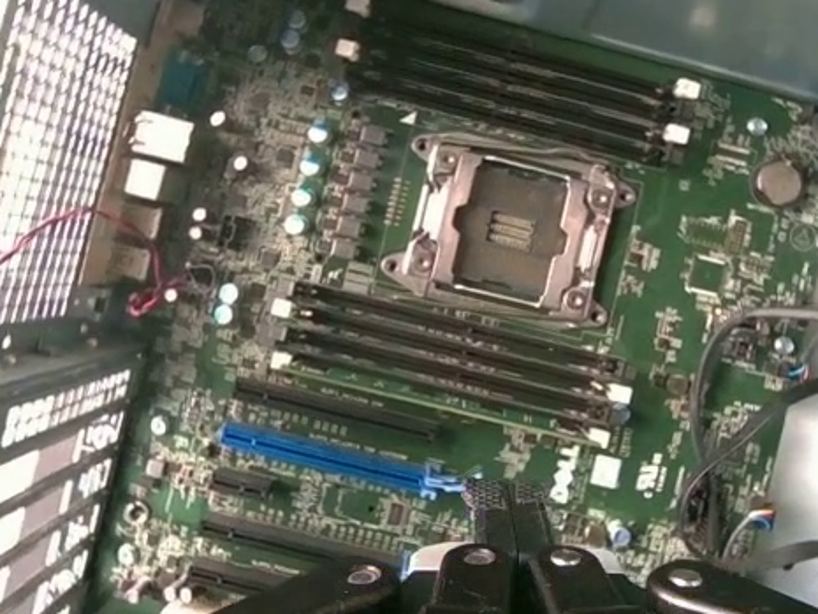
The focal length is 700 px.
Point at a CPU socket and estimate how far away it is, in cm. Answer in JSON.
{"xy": [512, 226], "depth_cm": 31.2}
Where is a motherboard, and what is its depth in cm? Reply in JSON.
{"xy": [465, 238], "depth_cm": 31.1}
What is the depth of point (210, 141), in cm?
31.1
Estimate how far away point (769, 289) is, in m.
0.32
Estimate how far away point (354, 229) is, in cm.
30.8
